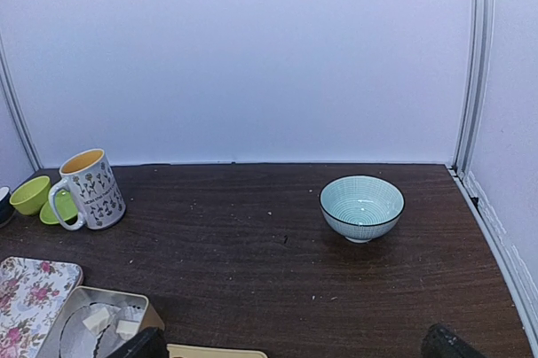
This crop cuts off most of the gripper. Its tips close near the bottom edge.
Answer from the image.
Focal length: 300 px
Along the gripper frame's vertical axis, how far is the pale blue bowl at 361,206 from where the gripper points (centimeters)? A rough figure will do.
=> 11 cm down
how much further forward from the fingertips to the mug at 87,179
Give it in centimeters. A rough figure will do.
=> about 31 cm
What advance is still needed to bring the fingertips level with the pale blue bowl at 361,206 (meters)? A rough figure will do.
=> about 0.31 m
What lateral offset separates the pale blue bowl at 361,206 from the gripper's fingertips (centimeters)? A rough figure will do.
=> 10 cm to the right
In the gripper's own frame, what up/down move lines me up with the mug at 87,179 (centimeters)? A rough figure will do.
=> 6 cm down
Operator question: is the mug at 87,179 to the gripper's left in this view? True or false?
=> true
